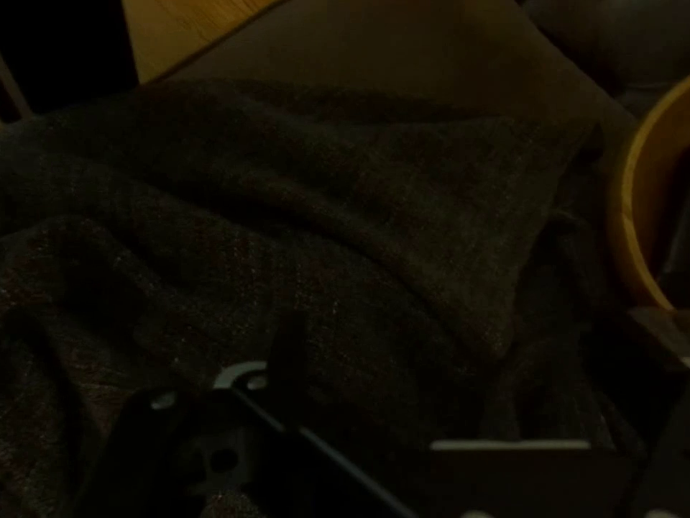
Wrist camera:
closer one (the point at 494,315, the point at 668,25) = the point at 494,315
range to the point at 244,44 = 523 mm
the point at 581,82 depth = 582 mm
depth reading for the point at 582,396 = 367 mm
measured depth of the point at 576,101 = 570 mm
